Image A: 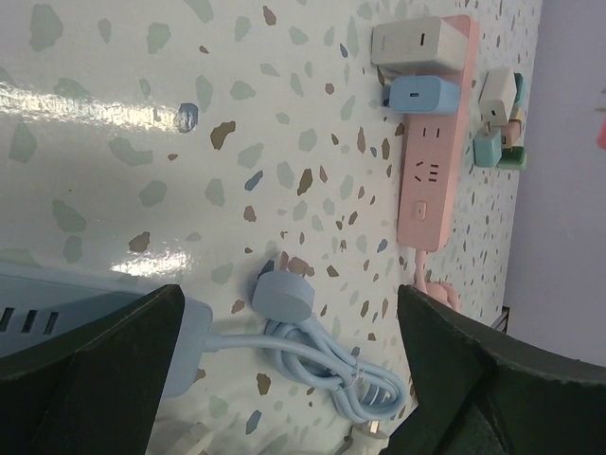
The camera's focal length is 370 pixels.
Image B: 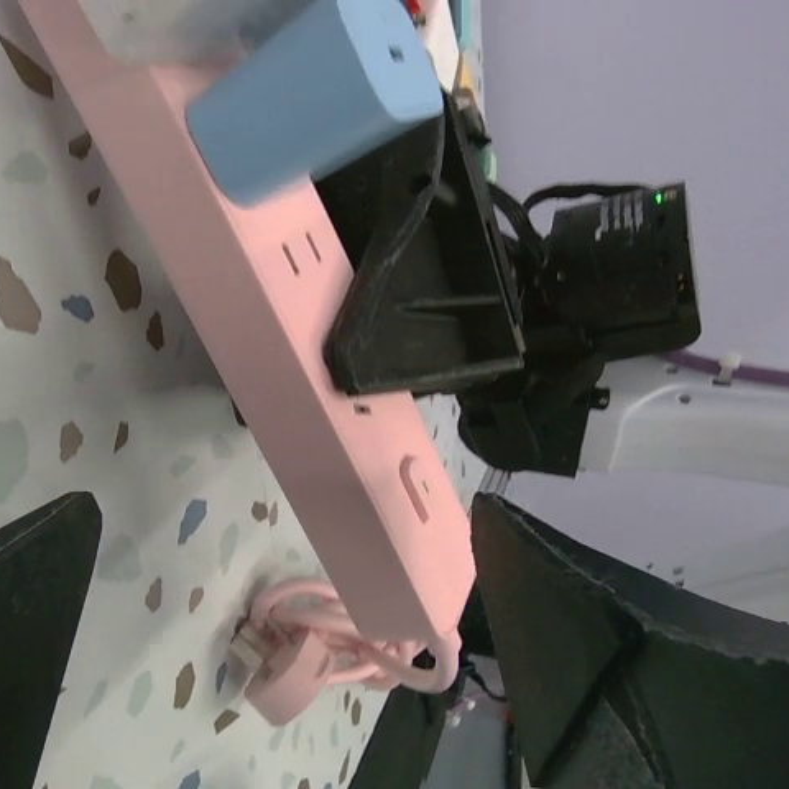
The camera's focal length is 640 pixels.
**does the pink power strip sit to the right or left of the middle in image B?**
Left.

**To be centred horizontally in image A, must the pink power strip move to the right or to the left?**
Left.

